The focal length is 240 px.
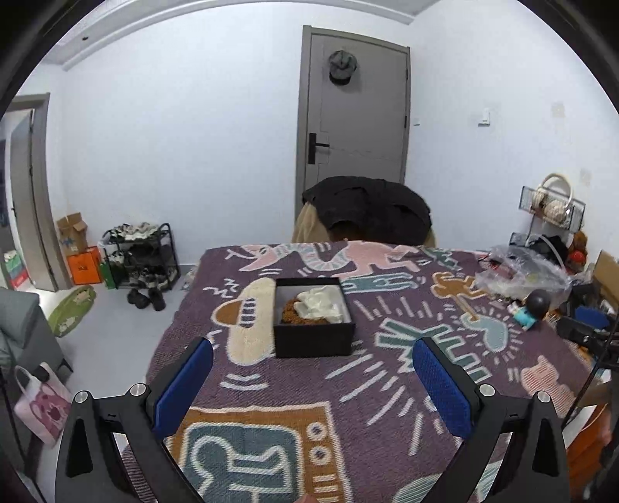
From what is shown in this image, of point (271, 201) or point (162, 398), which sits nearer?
point (162, 398)

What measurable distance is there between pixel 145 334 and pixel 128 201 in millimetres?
1108

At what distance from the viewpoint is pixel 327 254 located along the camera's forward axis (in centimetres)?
58.1

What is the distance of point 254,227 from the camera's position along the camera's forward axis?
1808 mm

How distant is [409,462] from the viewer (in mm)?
168

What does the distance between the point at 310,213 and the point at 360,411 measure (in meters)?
0.66

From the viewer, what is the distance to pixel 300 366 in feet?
0.95

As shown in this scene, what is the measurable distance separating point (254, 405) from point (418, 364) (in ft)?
0.67

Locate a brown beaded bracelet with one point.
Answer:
(292,312)

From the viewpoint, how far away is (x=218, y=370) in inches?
10.73

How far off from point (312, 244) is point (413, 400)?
43.7 centimetres

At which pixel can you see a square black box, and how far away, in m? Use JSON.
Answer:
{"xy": [313, 333], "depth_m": 0.285}

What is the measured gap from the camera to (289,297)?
1.265ft

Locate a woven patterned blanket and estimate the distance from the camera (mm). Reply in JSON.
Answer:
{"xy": [371, 387], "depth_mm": 263}

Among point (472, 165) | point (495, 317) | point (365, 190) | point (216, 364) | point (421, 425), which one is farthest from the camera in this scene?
point (472, 165)

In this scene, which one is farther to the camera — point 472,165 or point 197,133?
point 197,133

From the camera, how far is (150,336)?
1.22 meters

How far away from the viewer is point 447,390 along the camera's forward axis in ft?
0.24

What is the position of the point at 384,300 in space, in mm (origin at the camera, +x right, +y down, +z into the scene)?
(137, 59, 434)

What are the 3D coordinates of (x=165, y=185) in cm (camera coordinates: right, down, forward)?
(-112.7, -64.8, 150.4)
